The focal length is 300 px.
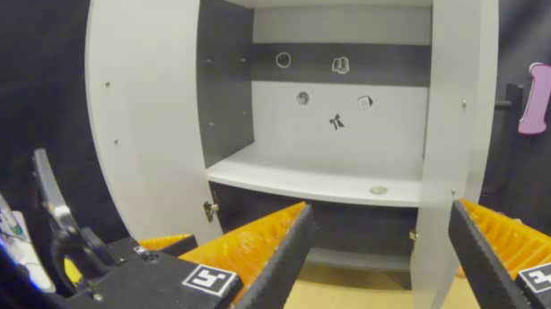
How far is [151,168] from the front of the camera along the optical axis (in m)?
0.493

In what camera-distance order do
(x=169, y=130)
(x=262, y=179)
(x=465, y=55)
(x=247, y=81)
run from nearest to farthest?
(x=465, y=55) < (x=169, y=130) < (x=262, y=179) < (x=247, y=81)

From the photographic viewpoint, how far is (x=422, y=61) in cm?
62.9

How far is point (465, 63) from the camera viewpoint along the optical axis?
0.206 meters

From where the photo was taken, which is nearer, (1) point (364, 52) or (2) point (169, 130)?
(2) point (169, 130)

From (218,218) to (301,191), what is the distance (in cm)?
27.3

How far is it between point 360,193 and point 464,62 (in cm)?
39.8

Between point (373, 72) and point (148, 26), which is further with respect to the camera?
point (373, 72)

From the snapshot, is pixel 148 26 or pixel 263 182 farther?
pixel 263 182

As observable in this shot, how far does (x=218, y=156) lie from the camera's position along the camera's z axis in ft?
2.355

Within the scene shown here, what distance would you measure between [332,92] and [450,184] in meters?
0.553

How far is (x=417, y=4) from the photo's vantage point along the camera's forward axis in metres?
0.519

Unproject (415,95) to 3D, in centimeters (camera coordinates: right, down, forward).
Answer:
(36.6, -17.2, 67.2)

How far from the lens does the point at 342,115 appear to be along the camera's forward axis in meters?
0.776

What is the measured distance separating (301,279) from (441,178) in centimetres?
52.0

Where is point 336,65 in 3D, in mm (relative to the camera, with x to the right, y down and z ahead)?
(159, -272, 730)

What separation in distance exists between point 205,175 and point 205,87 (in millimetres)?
224

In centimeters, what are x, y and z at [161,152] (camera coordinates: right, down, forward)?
(-21.8, 0.7, 51.3)

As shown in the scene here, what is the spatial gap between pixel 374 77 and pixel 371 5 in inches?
8.72

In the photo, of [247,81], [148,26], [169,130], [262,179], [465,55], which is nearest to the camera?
[465,55]

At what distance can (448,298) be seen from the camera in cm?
58.1

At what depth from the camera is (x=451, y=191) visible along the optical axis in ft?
0.841

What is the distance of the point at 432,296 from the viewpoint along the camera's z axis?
30.7 centimetres
